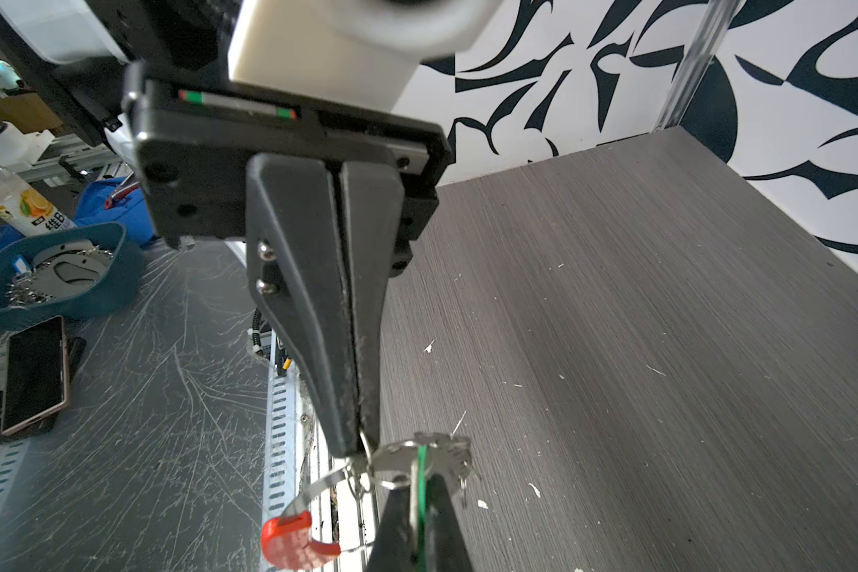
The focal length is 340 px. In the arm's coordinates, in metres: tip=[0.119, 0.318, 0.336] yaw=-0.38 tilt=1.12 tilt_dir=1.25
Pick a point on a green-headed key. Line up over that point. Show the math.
Green-headed key: pixel (420, 495)
Going straight down, the gripper lands at: (452, 552)
Gap right in the picture ≈ 0.003 m
Gap up in the picture ≈ -0.002 m
Picture right, in the arm's axes = (cos(yaw), sin(yaw)) = (cos(-0.38), sin(-0.38)) = (0.929, -0.371)
Picture up, in the arm's axes = (-sin(yaw), cos(yaw)) = (0.371, 0.929)
Move = gap right * picture right + gap up * picture up = 0.003 * (0.929, -0.371) + (-0.002) * (0.371, 0.929) = (0.002, -0.003) m
New position = tip + move = (0.119, 0.318) + (0.002, -0.003) = (0.121, 0.315) m
Distance to move = sqrt(0.002^2 + (-0.003)^2) = 0.004 m
Lined up to begin with (within 0.02 m)? 0.004 < 0.02, so yes
